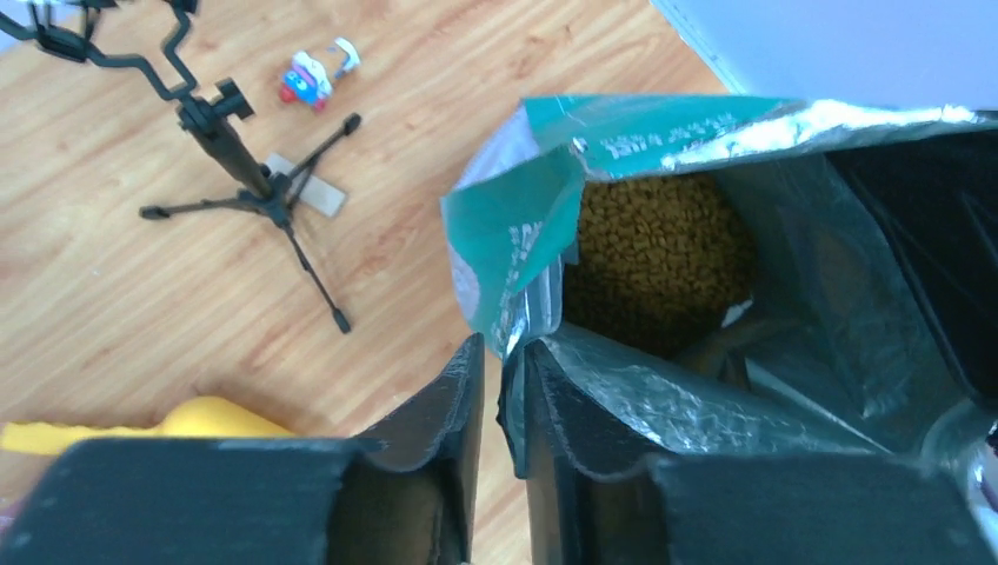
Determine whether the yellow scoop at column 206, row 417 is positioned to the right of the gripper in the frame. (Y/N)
N.
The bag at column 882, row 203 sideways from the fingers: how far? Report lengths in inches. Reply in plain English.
For the fingers to line up with the bag at column 882, row 203, the hand should shift 4.1in right.
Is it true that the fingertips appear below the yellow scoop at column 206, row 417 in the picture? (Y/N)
N.
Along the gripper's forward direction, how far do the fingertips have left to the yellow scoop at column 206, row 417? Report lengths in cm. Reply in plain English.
The axial distance from the jaws to the yellow scoop at column 206, row 417 is 7.8cm.
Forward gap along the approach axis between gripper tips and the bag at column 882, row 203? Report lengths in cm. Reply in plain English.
The along-axis distance from the fingertips to the bag at column 882, row 203 works out to 2.4cm.
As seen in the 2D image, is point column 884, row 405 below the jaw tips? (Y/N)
Y.
